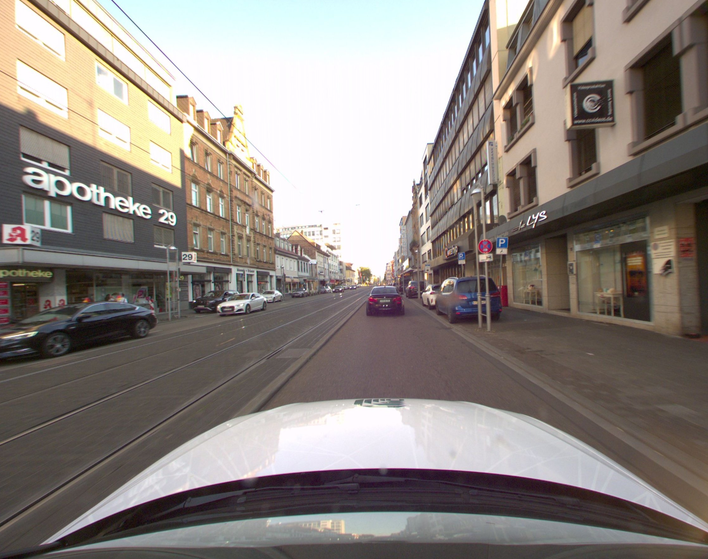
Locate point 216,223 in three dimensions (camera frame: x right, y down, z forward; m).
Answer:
(-13.60, -5.57, 31.87)

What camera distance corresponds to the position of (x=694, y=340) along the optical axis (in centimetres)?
587

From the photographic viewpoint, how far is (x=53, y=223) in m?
16.8

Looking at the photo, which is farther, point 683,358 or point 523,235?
point 523,235

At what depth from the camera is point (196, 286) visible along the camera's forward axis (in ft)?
95.0

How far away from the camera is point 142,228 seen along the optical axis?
22142 millimetres

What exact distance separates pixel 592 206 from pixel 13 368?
14467 millimetres

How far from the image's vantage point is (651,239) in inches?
273

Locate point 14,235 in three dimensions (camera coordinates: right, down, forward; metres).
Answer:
(-14.40, -1.85, 14.17)

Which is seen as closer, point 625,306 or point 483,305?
point 625,306

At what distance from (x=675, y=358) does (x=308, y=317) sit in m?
12.7

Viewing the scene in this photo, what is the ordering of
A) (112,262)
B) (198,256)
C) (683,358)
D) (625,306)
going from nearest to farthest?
(683,358) → (625,306) → (112,262) → (198,256)

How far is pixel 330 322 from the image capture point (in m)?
12.3

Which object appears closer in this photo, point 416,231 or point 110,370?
point 110,370

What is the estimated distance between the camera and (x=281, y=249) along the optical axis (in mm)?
52008

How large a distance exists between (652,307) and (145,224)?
27111 millimetres

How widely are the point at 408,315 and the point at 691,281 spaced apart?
987 cm

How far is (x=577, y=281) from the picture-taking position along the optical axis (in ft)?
32.4

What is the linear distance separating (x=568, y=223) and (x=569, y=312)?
3.12 m

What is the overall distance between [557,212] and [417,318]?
662 centimetres

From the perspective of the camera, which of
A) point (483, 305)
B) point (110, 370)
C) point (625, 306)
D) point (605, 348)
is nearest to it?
point (605, 348)

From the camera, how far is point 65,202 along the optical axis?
17.3m

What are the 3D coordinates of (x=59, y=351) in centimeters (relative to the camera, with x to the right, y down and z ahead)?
(-797, 193, 890)
